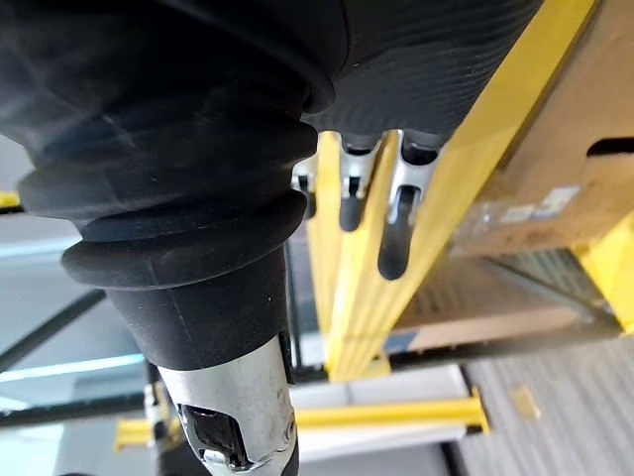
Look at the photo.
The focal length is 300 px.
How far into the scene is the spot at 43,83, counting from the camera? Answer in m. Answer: 0.040 meters
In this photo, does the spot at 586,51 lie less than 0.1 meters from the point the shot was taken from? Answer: no
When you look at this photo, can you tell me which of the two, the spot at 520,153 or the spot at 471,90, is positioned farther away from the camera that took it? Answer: the spot at 520,153
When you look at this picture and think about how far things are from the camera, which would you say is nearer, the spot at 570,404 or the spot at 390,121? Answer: the spot at 390,121
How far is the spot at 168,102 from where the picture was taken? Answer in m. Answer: 0.044 meters
